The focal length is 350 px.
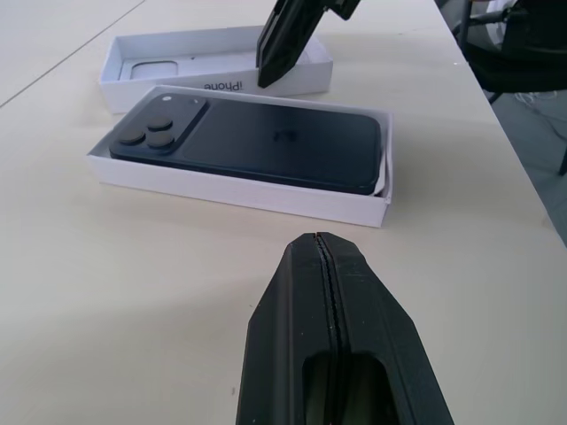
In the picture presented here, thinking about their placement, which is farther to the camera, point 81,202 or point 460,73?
point 460,73

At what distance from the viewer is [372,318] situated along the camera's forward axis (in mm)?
63

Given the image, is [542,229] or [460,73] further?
[460,73]

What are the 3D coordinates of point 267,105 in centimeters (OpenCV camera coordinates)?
(-1.1, -6.9, 22.3)

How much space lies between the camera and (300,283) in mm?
69

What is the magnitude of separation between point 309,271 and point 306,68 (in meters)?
0.228

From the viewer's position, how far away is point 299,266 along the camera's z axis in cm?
7.4

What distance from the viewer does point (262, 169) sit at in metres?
0.176

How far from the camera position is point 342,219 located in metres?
0.181

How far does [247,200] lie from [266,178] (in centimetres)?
1.8

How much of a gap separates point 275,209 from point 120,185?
0.091 metres

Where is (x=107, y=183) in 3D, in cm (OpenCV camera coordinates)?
(-10.2, -1.7, 20.2)

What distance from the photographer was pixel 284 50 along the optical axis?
0.230 m

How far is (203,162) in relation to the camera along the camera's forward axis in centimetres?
18.0

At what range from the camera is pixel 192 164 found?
0.180 meters

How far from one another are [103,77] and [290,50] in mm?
138

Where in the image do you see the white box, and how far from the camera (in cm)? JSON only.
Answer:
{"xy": [258, 196], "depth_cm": 18.0}

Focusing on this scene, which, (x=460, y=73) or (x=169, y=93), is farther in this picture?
(x=460, y=73)
